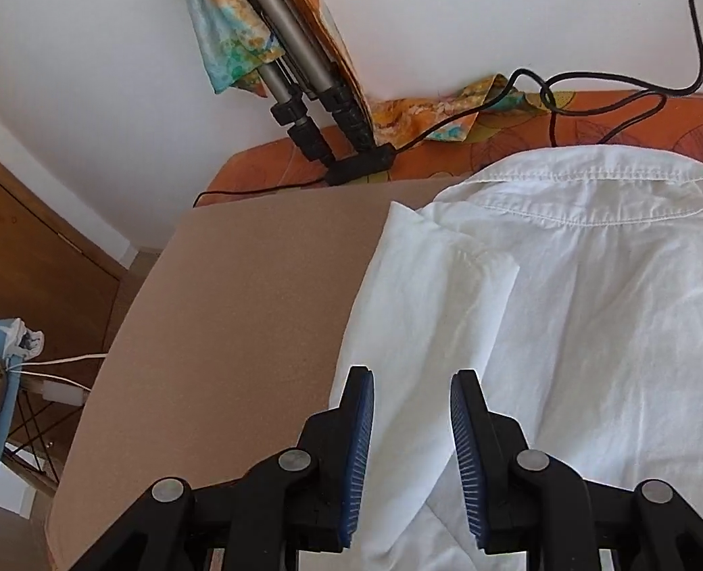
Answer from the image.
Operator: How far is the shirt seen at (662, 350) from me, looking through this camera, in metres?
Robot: roughly 0.133 m
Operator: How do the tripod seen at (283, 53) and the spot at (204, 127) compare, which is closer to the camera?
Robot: the tripod seen at (283, 53)
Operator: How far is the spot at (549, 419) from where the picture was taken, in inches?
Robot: roughly 5.9 in
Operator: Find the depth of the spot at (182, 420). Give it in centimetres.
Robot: roughly 30.7 cm
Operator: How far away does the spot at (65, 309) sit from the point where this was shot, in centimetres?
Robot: roughly 133.8 cm
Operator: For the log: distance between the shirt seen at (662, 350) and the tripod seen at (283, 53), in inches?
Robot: roughly 12.0 in
